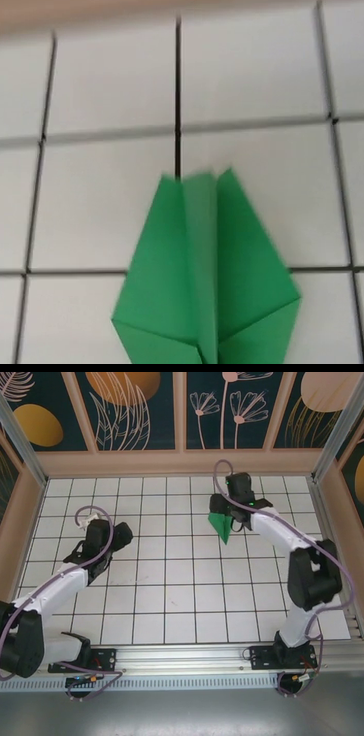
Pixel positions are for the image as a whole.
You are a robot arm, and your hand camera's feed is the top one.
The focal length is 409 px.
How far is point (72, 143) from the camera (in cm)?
29.4
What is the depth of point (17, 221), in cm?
28.2
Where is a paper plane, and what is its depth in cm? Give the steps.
Position in the image: (203, 323)
Edge pixels: (117, 301), (286, 350)
Size in the image = √((286 - 117)² + (350 - 301)²) = 176 px
True size ≈ 9.8 cm
Depth = focal length · true size / size in the image = 409 · 9.8 / 176 = 22.8 cm
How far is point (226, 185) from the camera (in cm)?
25.6
